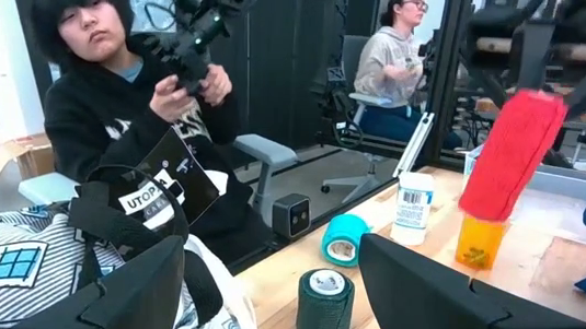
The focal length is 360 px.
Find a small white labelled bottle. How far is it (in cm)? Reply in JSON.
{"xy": [416, 184], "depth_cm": 44.0}
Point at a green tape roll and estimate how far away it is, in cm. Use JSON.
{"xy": [326, 289], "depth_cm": 28.7}
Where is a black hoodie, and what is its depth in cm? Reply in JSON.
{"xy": [105, 129], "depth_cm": 65.6}
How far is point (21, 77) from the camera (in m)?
2.164
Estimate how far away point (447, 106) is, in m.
0.677
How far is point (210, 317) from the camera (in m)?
0.166
